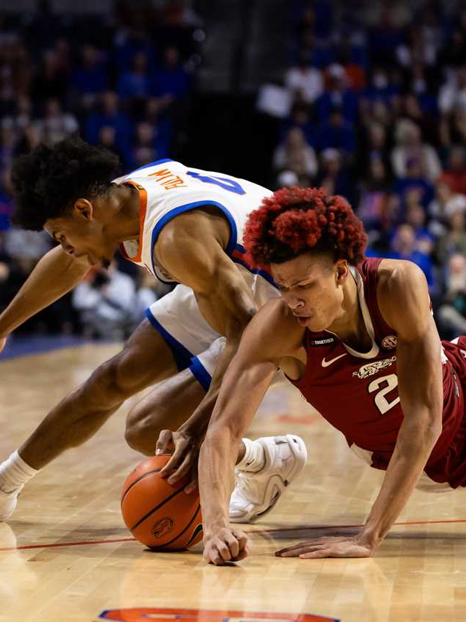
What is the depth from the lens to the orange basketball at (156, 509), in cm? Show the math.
Edge pixels: (161, 454), (161, 551)
Physical span across the view ≈ 30.2 cm
Span in the image = 551 - 454 = 97 px
Focal length ≈ 1090 px
Depth = focal length · physical span / span in the image = 1090 · 30.2 / 97 = 339.4 cm
